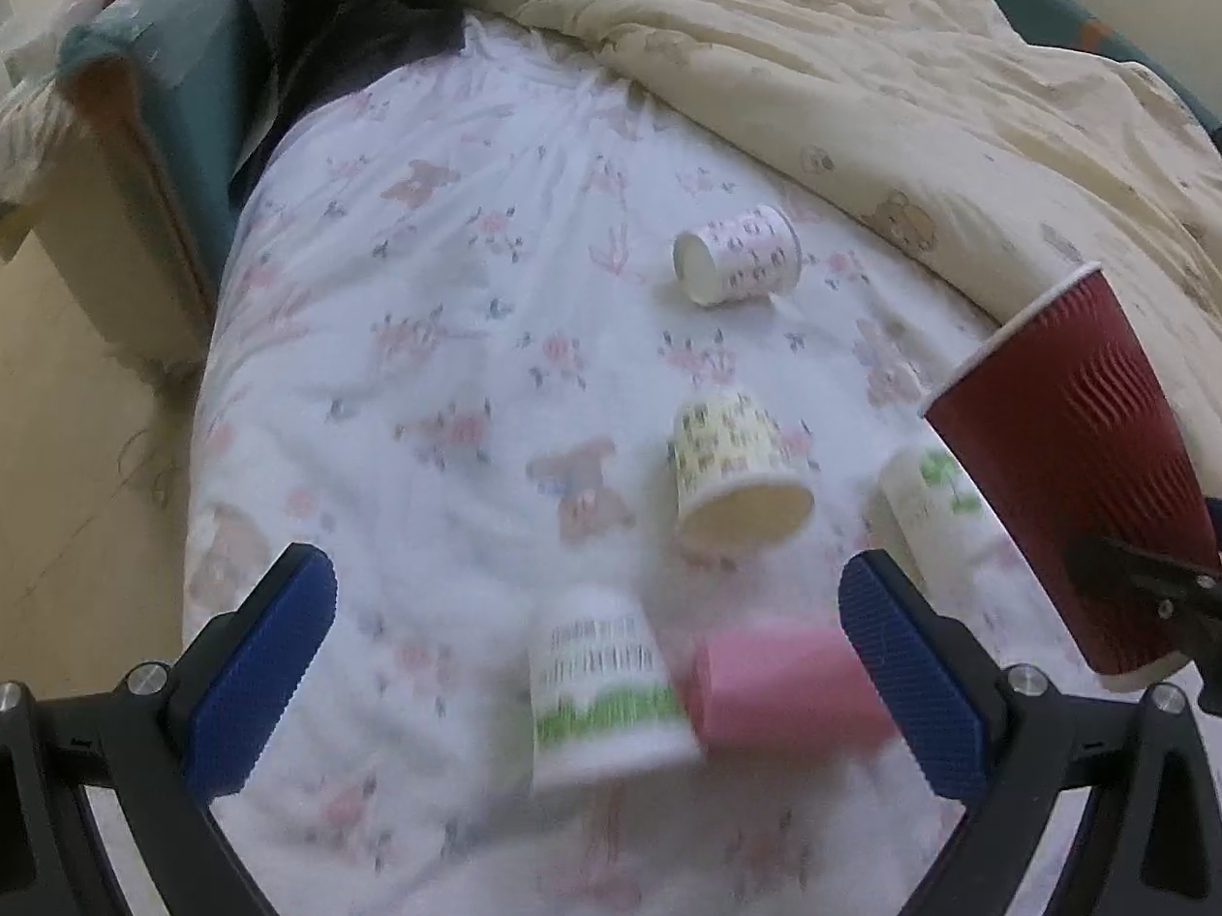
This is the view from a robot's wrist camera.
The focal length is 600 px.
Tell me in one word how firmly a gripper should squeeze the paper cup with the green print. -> Gently
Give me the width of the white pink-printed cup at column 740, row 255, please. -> 56 mm.
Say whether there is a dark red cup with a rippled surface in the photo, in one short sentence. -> Yes, there is a dark red rippled cup on the right.
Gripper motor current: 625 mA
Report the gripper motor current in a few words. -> 625 mA
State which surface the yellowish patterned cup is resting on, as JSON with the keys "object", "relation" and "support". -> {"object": "yellowish patterned cup", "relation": "on", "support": "white floral sheet"}
